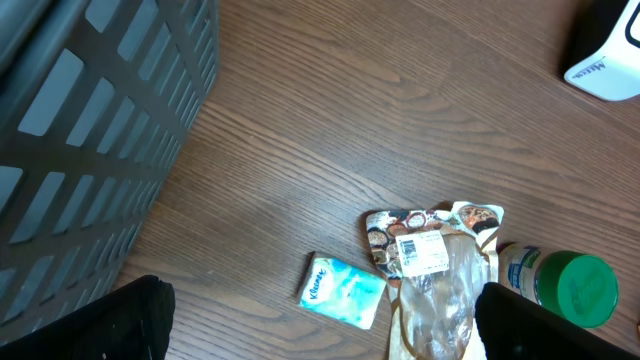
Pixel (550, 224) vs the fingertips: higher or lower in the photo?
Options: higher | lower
higher
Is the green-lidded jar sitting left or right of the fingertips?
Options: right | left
right
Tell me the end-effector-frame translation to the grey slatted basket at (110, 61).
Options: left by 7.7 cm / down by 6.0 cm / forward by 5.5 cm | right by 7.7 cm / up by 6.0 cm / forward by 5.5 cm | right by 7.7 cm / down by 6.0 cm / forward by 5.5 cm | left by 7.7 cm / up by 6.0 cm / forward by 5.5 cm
left by 7.7 cm / up by 6.0 cm / forward by 5.5 cm
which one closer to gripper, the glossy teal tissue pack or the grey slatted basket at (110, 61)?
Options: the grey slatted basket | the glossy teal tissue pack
the grey slatted basket
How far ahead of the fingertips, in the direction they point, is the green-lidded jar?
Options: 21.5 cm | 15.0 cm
15.0 cm
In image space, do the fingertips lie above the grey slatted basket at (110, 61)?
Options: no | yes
no
